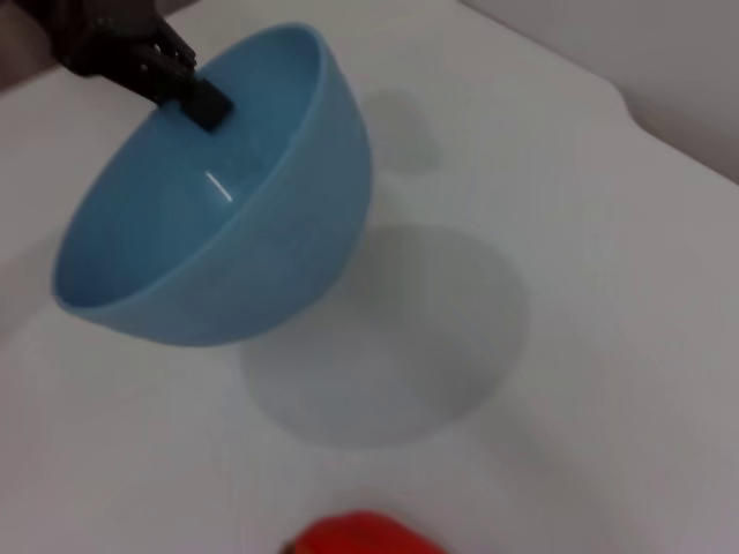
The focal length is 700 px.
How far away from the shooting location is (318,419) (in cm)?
35.0

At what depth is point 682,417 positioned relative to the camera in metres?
0.315

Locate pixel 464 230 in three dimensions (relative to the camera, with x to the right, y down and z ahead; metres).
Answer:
(0.052, -0.029, 0.417)

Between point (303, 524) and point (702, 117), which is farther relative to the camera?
point (702, 117)

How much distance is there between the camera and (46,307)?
0.445m

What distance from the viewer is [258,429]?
1.158ft

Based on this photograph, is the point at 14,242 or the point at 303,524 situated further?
the point at 14,242

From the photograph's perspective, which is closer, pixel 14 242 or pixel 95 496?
pixel 95 496

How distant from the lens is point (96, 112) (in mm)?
588

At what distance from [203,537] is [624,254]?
257 mm

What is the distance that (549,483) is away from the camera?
0.307 m

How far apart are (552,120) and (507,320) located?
169 millimetres

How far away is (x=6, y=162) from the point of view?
0.566m

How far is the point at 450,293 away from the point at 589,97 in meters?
0.190

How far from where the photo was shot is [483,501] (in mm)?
307

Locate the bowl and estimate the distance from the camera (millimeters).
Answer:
[221, 208], 382 millimeters

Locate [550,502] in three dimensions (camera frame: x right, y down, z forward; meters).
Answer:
(0.074, 0.096, 0.301)

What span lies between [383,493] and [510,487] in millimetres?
57
